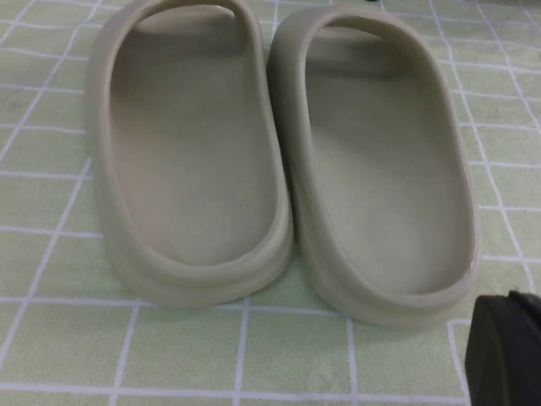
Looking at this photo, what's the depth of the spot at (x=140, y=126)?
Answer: Somewhere near 29.7 cm.
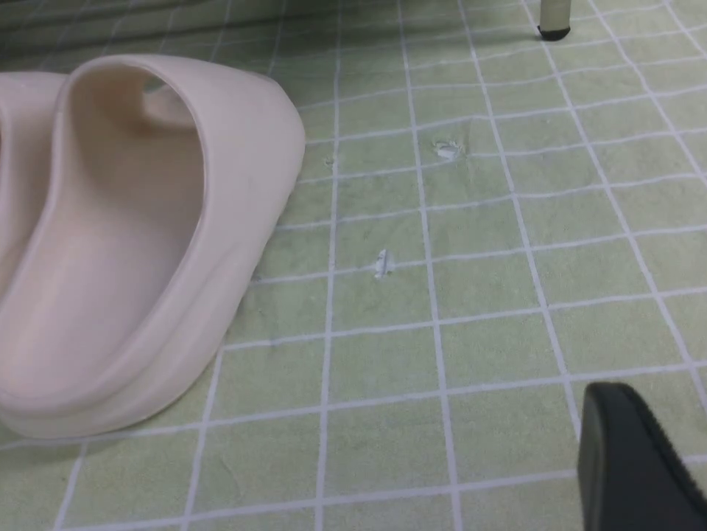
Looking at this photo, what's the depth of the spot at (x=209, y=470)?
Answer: Somewhere near 26.1 cm.
